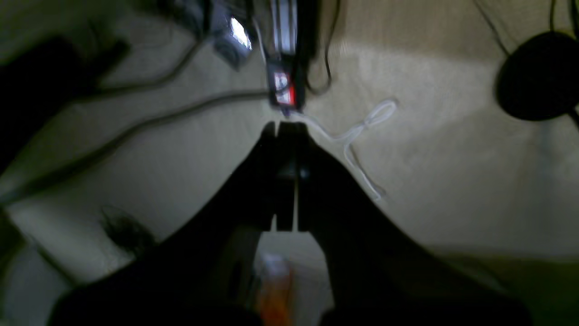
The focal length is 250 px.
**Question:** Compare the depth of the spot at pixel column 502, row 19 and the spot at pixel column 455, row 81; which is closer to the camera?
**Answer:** The spot at pixel column 502, row 19 is closer.

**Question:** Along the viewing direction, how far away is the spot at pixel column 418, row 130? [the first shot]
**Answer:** Somewhere near 23.7 cm.

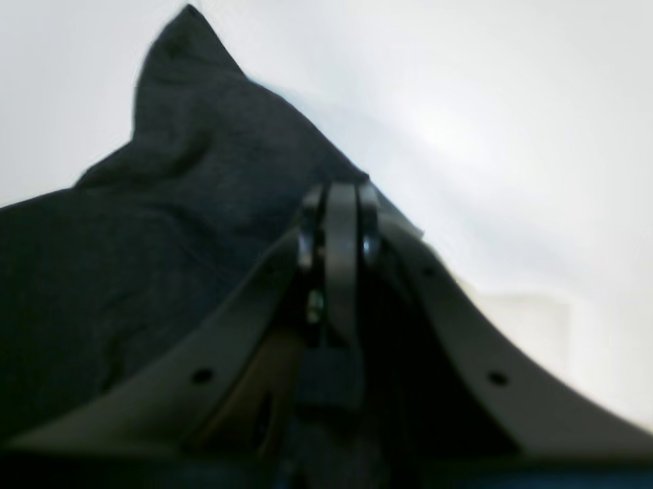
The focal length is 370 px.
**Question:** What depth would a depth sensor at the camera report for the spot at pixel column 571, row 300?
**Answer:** 16.3 cm from the camera.

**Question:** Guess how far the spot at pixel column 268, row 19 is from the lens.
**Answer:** 21.1 cm or so.

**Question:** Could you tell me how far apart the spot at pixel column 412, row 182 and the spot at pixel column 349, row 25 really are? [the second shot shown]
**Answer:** Estimated: 9.1 cm.

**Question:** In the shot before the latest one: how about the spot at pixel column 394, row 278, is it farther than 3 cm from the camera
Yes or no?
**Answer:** yes

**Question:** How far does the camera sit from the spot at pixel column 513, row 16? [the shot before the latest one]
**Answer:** I'd say 17.2 cm.

